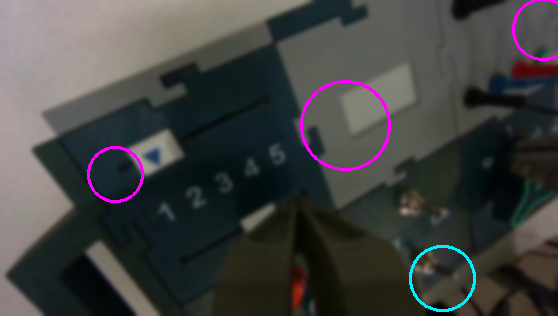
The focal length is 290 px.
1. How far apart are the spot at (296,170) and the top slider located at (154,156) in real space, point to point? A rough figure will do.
roughly 0.07 m
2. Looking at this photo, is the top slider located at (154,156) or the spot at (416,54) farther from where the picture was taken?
the spot at (416,54)
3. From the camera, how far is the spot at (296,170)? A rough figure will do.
roughly 0.15 m
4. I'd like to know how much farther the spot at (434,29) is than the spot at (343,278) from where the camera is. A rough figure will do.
roughly 0.09 m
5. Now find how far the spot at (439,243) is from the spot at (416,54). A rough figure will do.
roughly 0.14 m
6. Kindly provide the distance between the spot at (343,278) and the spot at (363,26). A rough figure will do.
roughly 0.13 m
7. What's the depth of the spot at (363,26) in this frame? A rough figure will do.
roughly 0.15 m
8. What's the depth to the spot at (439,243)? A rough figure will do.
roughly 0.21 m
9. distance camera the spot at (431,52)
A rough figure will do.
roughly 0.16 m
